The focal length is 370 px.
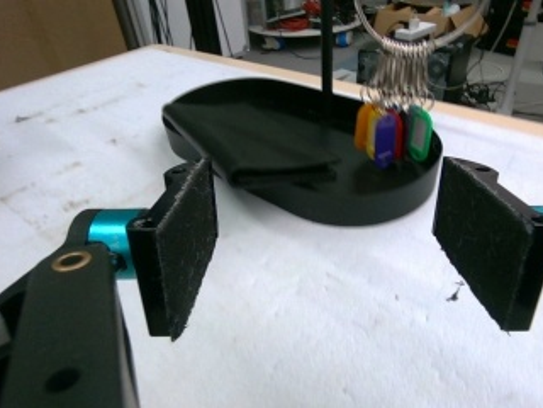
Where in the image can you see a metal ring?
(413, 38)

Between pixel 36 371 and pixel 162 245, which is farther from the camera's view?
pixel 162 245

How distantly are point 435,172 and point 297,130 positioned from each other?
0.547 ft

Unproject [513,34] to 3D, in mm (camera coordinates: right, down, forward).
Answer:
(1582, -1106, 2290)

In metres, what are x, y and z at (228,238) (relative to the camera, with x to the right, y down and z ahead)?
(-0.031, 0.026, 0.276)

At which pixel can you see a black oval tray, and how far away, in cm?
[362, 211], 26.1 cm

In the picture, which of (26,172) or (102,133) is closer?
(26,172)

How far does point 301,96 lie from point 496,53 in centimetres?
268.9

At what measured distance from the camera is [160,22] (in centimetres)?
131.0

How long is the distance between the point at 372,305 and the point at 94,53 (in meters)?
2.038

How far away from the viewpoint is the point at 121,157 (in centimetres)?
39.0

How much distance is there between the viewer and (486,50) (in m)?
2.461

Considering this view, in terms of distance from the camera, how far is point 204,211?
0.102 metres

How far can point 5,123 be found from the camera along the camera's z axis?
1.610 feet

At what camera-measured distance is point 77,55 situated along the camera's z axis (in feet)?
5.927

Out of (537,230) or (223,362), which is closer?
(537,230)

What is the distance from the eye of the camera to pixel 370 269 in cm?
23.8

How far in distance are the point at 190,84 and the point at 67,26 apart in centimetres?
156.5

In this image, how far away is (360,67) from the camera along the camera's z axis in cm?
163.3
